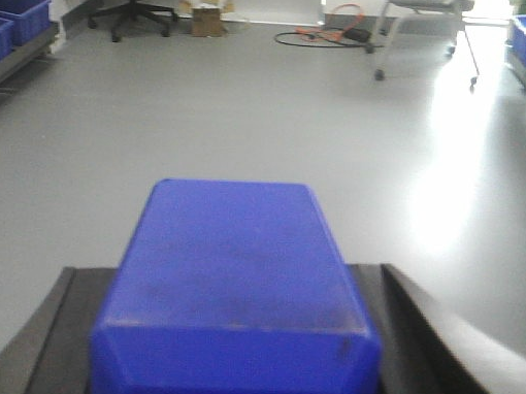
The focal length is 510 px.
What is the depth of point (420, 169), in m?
2.006
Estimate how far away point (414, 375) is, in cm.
8.3
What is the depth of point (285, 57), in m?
3.071
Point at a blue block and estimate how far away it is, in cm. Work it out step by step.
Pixel: (233, 322)
Edge pixels: (103, 302), (362, 302)
Size in pixels = 362 - 103 = 259 px
Actual size ≈ 4.1 cm
Distance = focal length · actual size / size in pixels = 510 · 4.1 / 259 = 8.1 cm
